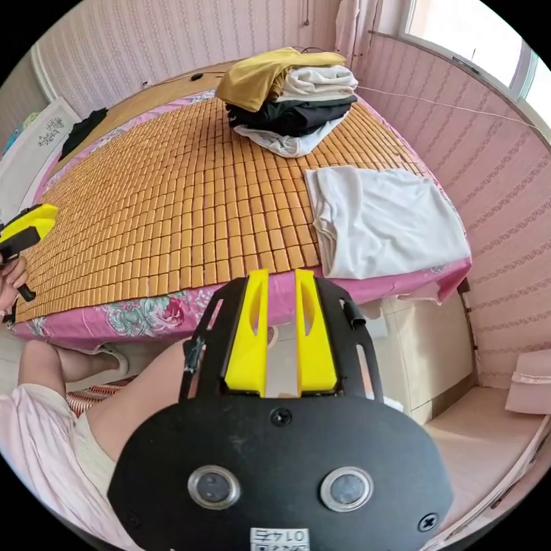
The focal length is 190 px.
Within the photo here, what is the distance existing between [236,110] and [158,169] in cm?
28.7

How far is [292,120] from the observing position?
0.352m

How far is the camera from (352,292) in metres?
0.331

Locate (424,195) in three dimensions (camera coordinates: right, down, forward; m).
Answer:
(0.369, -0.199, 0.347)

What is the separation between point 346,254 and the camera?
0.976ft

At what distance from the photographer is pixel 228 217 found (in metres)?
0.362

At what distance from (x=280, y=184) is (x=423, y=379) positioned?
3.823 feet

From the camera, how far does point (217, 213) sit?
0.367 m

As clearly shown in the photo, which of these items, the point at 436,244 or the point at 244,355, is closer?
the point at 244,355

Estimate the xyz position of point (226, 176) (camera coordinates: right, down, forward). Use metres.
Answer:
(-0.119, -0.235, 0.401)

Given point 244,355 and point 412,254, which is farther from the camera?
point 412,254

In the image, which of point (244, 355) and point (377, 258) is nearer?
point (244, 355)

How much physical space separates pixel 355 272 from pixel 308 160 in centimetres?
30.5

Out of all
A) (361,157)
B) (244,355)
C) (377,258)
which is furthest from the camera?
(361,157)

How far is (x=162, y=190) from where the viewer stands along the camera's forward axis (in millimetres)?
405

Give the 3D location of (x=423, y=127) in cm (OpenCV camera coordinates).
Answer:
(98.2, -98.7, 75.6)

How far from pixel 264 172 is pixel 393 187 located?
305 millimetres

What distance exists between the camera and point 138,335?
1.146 ft

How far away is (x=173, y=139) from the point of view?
49.1cm

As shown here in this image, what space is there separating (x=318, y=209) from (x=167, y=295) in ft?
1.095

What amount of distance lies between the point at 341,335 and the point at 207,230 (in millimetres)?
348

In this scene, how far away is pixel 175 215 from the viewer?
374 mm

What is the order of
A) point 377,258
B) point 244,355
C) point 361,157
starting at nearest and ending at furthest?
point 244,355, point 377,258, point 361,157
